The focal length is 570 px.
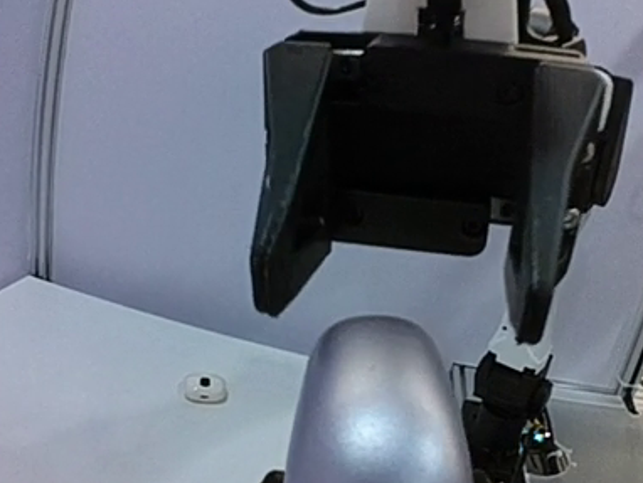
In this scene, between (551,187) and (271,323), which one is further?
(271,323)

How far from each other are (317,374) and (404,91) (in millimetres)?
107

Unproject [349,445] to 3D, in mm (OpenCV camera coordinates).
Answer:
(3, 27, 71)

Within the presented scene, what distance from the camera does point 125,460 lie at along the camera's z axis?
0.559 metres

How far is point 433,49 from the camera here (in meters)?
0.164

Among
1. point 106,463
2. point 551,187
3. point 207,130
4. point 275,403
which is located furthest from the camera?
point 207,130

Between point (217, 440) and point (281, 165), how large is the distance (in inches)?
22.11

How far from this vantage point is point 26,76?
81.4cm

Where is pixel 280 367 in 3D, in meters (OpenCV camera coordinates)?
(-0.060, 0.180, 0.804)

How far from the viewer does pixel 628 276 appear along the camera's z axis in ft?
2.575

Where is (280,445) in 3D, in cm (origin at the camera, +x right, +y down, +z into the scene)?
(-5.0, 23.7, 63.9)

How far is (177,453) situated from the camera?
58.9cm

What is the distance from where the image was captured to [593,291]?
803 mm

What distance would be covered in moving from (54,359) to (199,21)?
52.6cm

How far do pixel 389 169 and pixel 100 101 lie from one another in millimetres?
809

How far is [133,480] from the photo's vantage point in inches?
21.06

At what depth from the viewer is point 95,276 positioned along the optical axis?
95.4 cm

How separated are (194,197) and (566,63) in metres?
0.779

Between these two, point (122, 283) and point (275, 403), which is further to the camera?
point (122, 283)

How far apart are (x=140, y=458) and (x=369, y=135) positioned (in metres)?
0.514

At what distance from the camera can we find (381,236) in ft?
0.633

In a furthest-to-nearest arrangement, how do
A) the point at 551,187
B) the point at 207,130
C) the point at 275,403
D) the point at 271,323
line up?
the point at 271,323
the point at 207,130
the point at 275,403
the point at 551,187

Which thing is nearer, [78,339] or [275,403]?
[275,403]
